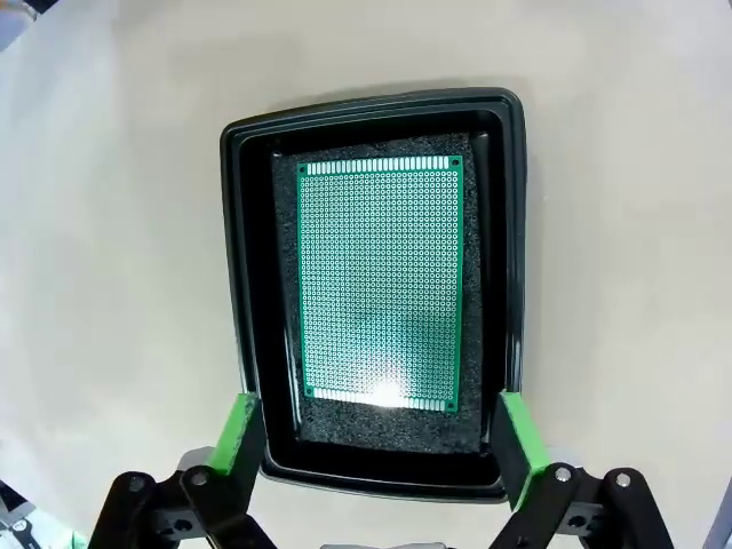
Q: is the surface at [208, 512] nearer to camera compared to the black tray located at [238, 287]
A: yes
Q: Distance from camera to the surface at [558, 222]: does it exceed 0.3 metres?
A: no
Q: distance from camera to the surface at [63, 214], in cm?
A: That's 26.9 centimetres.
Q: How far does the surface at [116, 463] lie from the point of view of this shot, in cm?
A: I'd say 30.3 centimetres.
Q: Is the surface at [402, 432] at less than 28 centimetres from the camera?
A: yes
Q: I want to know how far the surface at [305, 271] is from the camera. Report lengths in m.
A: Approximately 0.204 metres.
